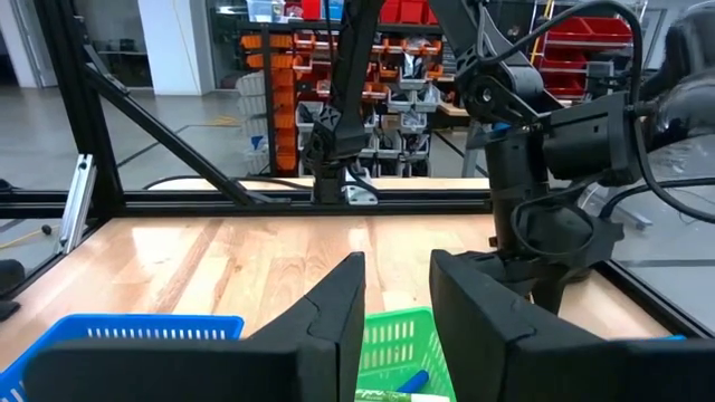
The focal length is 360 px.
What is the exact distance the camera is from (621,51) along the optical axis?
13.308ft

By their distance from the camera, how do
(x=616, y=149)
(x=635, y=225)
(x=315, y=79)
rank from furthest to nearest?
1. (x=635, y=225)
2. (x=315, y=79)
3. (x=616, y=149)

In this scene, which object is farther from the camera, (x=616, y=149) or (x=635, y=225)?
(x=635, y=225)

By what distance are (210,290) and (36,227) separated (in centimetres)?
36.1

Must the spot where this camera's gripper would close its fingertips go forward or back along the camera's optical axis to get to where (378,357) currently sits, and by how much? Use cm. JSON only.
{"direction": "forward", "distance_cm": 22.0}

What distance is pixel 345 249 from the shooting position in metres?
0.52

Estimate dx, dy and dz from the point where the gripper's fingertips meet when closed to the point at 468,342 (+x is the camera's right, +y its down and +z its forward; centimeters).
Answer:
(1.2, 1.1, -3.3)

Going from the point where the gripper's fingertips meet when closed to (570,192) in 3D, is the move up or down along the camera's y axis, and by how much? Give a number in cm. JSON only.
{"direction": "up", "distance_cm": 2.8}

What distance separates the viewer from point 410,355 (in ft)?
1.09

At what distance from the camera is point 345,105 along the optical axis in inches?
20.94

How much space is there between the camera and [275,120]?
8.295 feet

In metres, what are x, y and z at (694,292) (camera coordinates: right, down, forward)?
(1.689, 0.448, 1.817)

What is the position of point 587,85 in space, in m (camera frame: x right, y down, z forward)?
(2.357, -1.224, 3.730)

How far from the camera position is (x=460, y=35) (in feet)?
1.17

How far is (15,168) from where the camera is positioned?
9.507ft

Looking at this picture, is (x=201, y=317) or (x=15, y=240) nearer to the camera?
(x=201, y=317)

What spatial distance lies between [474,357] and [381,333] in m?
0.26

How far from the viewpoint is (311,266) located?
1.585 feet

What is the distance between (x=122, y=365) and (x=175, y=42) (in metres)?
5.96

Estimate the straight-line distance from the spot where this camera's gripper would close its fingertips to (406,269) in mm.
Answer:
381

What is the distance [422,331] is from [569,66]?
426.1 cm

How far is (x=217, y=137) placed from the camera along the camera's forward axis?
3.89 m

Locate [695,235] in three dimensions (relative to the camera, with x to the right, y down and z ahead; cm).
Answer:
(221.9, 21.0, 237.8)

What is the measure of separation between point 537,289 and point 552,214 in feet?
0.26

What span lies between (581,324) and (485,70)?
0.29 meters

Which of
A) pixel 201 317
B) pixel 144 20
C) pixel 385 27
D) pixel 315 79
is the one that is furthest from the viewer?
pixel 144 20

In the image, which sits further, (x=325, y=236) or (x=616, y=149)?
(x=325, y=236)
